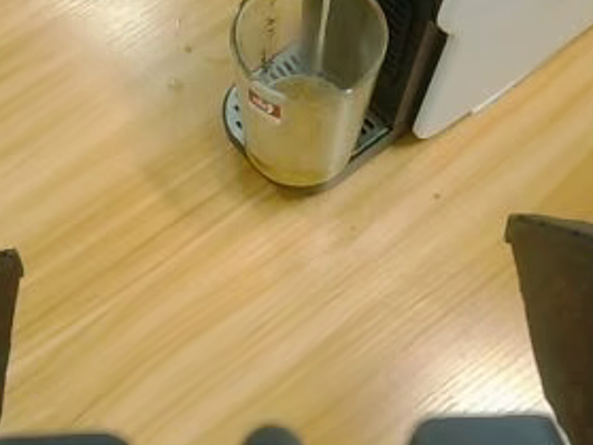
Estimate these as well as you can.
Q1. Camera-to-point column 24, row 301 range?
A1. 0.349 m.

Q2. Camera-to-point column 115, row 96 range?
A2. 0.410 m.

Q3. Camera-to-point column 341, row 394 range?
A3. 0.338 m.

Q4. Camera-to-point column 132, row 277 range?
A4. 0.359 m.

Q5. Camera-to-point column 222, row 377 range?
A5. 0.338 m.

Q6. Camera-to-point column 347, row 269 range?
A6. 0.370 m.

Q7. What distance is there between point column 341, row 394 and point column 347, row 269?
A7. 0.074 m.

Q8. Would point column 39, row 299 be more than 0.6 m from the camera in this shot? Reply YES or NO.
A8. NO.

